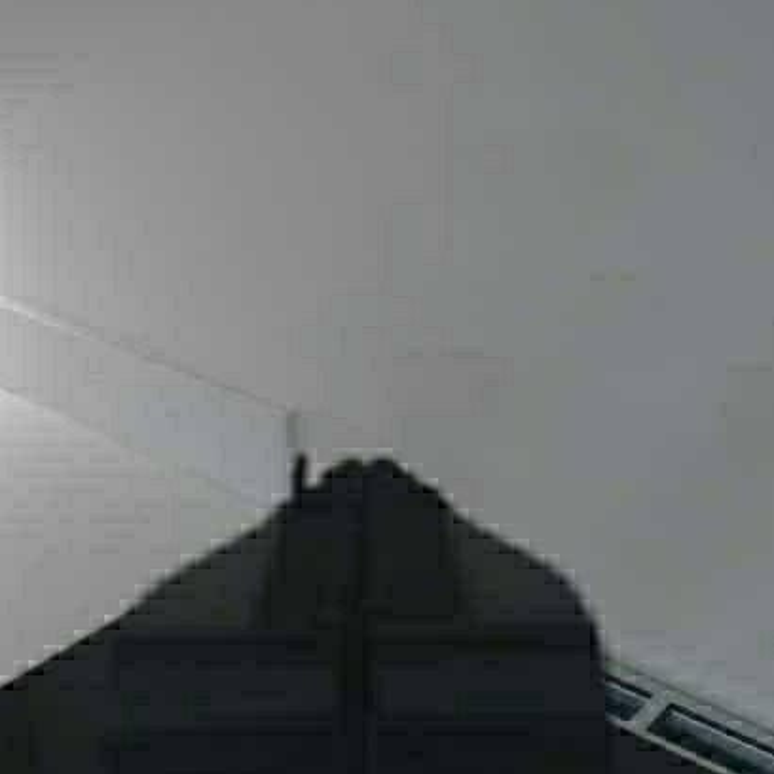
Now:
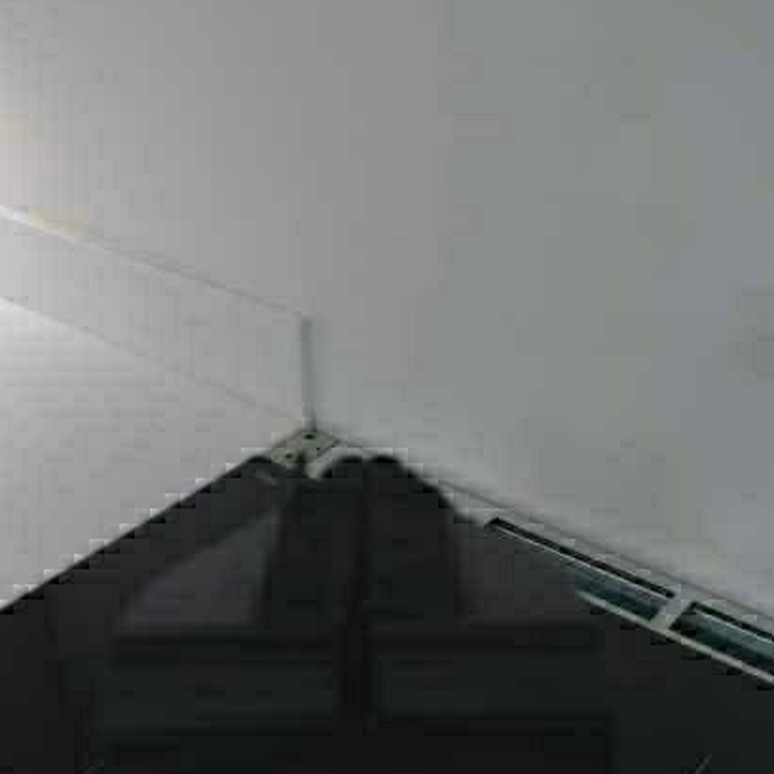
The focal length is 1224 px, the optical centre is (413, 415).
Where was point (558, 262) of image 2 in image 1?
[542, 364]
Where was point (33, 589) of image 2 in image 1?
[10, 680]
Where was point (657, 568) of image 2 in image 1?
[646, 673]
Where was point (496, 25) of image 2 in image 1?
[484, 134]
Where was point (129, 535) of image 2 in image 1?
[114, 626]
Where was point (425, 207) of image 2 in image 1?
[413, 307]
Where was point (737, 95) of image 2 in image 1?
[717, 207]
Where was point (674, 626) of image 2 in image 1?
[658, 731]
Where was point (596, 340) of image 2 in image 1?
[579, 441]
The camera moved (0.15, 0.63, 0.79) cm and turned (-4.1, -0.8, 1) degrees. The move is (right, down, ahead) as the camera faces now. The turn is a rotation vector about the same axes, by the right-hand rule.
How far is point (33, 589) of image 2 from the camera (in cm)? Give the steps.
Match in image 1: (10, 680)
Lens distortion: small
With the camera's turn undone = (10, 680) rotated by (4.1, 0.8, -1) degrees = (38, 595)
Parallax in y = 595 - 589 = 6 px, too small to triangulate
Depth by eye: about 86.6 cm
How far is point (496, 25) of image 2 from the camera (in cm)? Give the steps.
Match in image 1: (484, 134)
Lens distortion: small
With the camera's turn undone = (484, 134) rotated by (4.1, 0.8, -1) degrees = (497, 38)
Parallax in y = 38 - 25 = 13 px
Pixels from centre = 38 - 415 = -377 px
Depth = (focal length * move down - pixels from centre * move ahead) / parallax = (1224 * 0.63 - (-377) * 0.79) / 13 = (771.12 - (-297.83)) / 13 = 1068.95 / 13 = 82.2 cm
